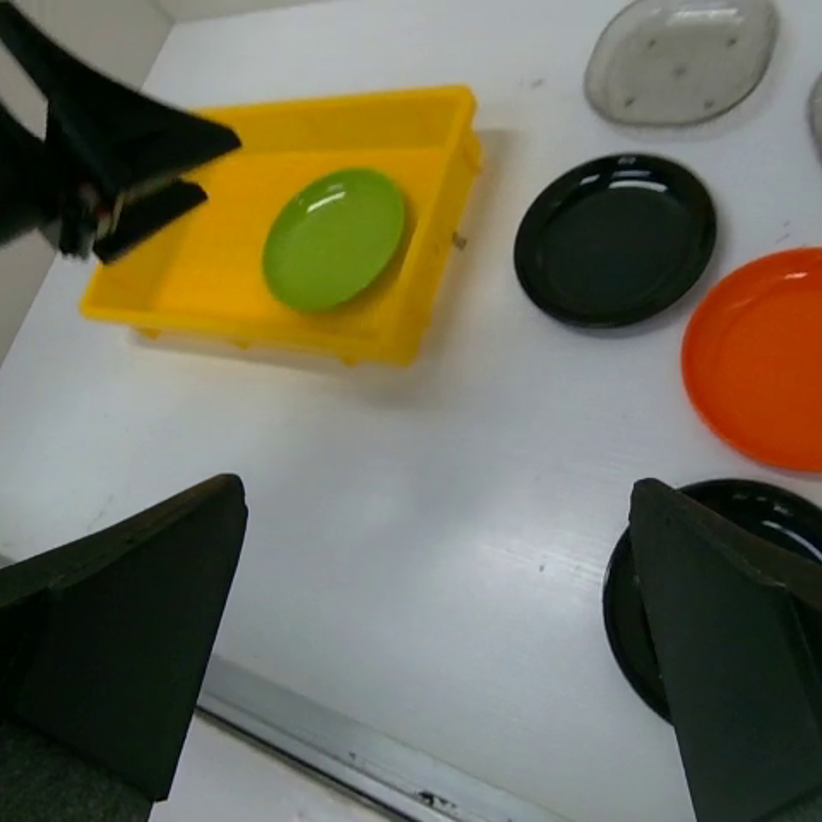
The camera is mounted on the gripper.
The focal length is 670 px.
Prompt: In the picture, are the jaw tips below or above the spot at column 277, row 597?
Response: above

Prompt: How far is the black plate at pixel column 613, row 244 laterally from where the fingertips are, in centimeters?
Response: 11.9 cm right

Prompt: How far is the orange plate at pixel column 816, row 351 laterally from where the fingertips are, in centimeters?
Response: 23.1 cm right

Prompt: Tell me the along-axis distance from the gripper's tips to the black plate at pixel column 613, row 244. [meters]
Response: 0.340 m

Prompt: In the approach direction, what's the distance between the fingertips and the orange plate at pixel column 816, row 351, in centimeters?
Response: 22.1 cm

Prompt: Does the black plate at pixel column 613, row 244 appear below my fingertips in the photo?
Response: no

